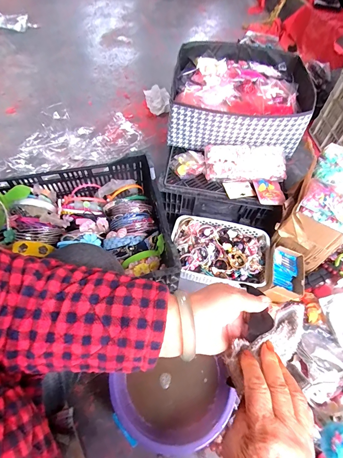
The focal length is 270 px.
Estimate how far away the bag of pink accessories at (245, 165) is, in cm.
78.8
